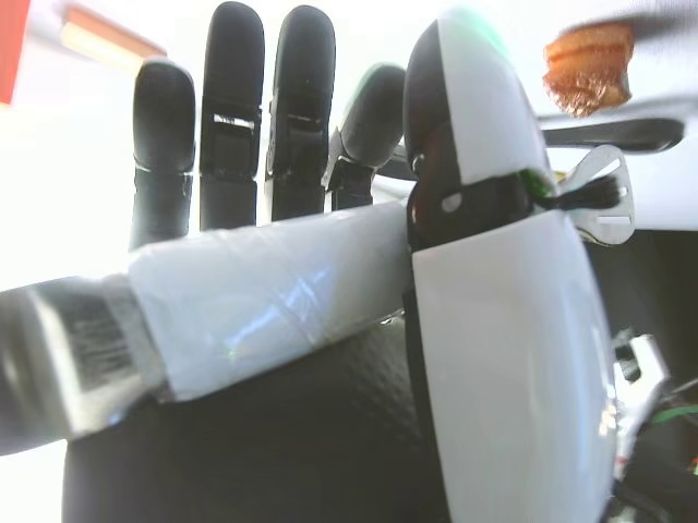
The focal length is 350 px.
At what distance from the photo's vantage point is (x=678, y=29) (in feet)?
0.517

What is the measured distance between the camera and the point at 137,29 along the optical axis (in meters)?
0.227

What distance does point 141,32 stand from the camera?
0.229m

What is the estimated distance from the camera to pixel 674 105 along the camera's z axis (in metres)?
0.215

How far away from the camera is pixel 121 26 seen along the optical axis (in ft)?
0.730

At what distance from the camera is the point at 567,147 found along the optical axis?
273 mm

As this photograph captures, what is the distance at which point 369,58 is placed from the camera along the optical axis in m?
0.220

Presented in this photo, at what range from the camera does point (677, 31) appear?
0.158 meters

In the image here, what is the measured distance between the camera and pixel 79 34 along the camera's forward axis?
8.31 inches
